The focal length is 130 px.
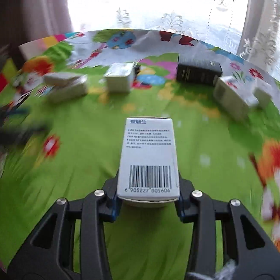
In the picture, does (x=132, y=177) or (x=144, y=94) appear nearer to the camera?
(x=132, y=177)

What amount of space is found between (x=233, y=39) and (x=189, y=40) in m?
0.145

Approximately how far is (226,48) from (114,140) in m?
0.393

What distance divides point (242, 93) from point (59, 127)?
0.279 m

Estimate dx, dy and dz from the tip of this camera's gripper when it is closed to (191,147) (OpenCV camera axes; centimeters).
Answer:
(4.9, -2.3, 1.3)

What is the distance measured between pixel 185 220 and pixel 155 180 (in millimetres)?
32

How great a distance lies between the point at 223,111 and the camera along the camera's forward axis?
0.176m

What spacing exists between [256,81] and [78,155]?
12.51 inches

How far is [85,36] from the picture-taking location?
357mm

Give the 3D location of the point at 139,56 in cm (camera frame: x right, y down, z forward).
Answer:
(-0.5, -21.6, 29.7)

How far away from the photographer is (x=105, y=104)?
0.192 meters

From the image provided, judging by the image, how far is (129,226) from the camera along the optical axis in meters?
0.099

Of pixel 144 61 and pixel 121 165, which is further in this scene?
pixel 144 61

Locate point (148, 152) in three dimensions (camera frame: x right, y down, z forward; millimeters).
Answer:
(6, 8, 90)

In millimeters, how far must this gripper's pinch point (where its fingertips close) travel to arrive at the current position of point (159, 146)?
47

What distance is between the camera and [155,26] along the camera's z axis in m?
0.288

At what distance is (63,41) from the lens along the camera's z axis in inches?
12.10

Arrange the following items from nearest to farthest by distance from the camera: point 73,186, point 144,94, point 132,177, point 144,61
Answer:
point 132,177 → point 73,186 → point 144,94 → point 144,61

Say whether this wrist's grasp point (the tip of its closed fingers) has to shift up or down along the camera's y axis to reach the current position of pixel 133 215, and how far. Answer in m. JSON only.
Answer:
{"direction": "down", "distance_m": 0.036}

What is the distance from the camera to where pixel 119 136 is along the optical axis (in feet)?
0.513

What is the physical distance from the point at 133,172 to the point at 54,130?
0.152 meters

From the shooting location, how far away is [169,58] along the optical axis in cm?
26.9

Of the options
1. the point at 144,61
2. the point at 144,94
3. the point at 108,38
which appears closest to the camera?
the point at 144,94

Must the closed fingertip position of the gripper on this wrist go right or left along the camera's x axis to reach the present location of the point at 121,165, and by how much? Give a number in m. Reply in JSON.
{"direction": "left", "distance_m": 0.022}

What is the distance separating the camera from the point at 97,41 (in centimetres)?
34.5

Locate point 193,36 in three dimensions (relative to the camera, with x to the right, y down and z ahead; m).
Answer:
(0.144, -0.289, 0.262)

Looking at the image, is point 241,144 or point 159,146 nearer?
point 159,146
